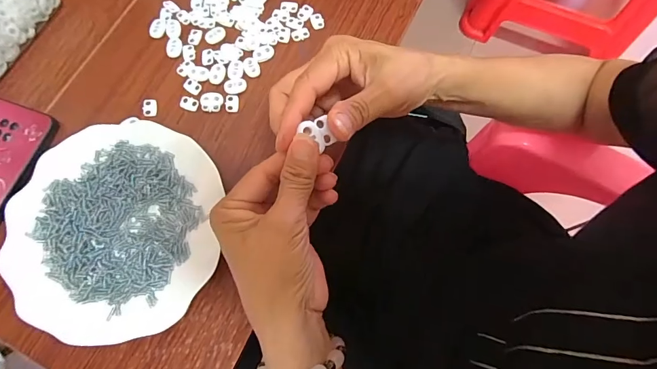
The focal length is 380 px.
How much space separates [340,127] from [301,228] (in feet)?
0.219

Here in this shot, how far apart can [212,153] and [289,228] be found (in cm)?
18.1

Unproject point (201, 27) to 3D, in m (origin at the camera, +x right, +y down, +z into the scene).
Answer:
(-0.138, -0.170, 0.403)

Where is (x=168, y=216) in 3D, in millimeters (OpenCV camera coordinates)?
(-143, 28, 333)

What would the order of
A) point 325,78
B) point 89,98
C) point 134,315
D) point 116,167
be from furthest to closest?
point 89,98, point 116,167, point 134,315, point 325,78

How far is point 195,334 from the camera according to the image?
1.023 feet

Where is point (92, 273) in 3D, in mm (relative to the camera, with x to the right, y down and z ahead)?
(-197, 74, 309)

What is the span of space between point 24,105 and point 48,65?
0.052m

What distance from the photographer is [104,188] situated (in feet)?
1.093

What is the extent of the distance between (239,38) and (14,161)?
0.245 m

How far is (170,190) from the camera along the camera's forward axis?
337mm

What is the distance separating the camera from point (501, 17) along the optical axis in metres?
0.940

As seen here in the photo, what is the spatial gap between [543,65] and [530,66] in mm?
19

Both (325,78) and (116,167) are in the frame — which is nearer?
(325,78)

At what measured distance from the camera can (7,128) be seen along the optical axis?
0.354 metres

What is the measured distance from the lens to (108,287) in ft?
1.009

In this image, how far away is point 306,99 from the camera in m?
0.242

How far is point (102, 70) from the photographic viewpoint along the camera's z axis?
39.1 cm

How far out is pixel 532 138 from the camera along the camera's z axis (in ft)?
1.308

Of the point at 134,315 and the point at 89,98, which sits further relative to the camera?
the point at 89,98

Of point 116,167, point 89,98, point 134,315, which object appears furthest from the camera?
point 89,98

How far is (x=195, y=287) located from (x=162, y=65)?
235mm

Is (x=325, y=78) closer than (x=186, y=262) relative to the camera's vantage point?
Yes
